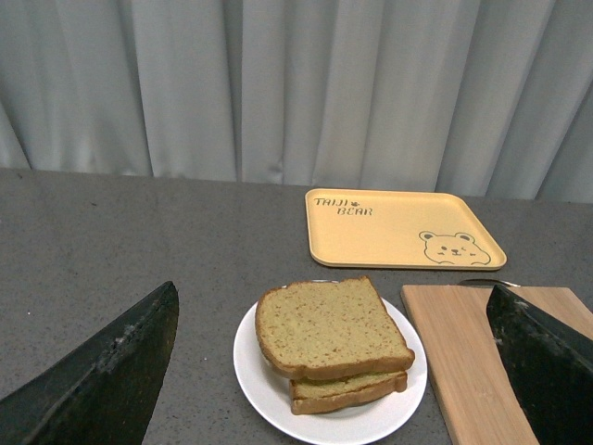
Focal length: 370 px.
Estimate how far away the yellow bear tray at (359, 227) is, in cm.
63.8
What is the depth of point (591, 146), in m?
0.72
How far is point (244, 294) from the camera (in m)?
0.48
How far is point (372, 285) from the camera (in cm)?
41.7
